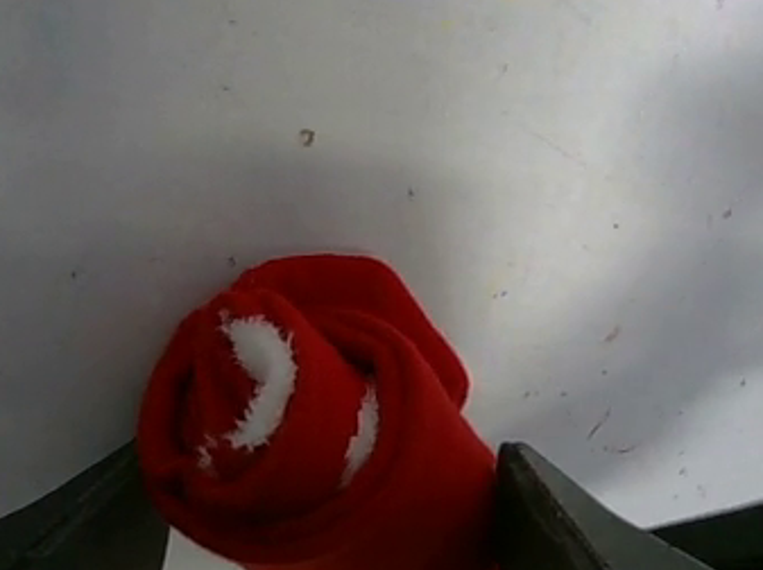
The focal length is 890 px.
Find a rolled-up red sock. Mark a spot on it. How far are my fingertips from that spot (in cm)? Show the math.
Where the fingertips would meet: at (330, 457), depth: about 14.9 cm
Rolled-up red sock: at (306, 442), depth: about 11.7 cm
Forward = object depth - fingertip depth = 11.7 - 14.9 = -3.2 cm
Right of the fingertips: about -0.2 cm
Down from the fingertips: about -0.6 cm
Straight-line distance = sqrt(forward^2 + right^2 + down^2) = sqrt((-3.2)^2 + (-0.2)^2 + (-0.6)^2) = 3.3 cm
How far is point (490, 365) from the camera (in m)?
0.191
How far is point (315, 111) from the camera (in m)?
0.138
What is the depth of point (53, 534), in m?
0.098
